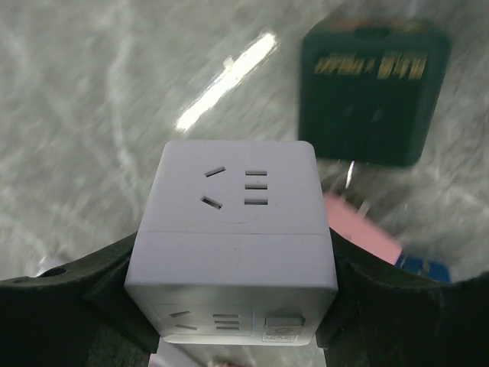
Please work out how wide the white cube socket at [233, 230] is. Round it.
Somewhere near 6 cm.
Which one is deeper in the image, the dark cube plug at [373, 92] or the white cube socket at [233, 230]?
The dark cube plug, it's more distant.
